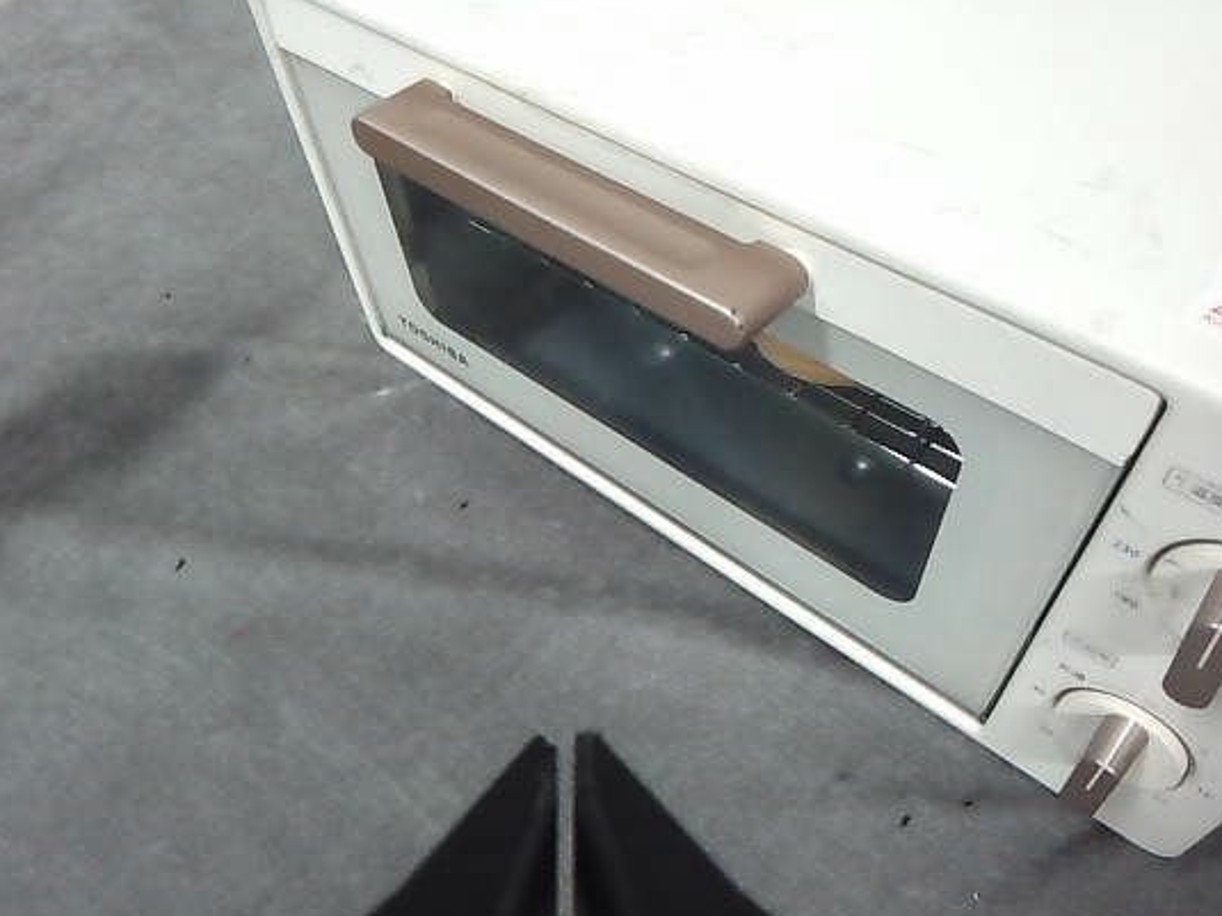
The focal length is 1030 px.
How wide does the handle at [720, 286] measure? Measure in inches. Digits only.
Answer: 1.0
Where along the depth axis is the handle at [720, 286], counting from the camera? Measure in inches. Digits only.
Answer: 9.5
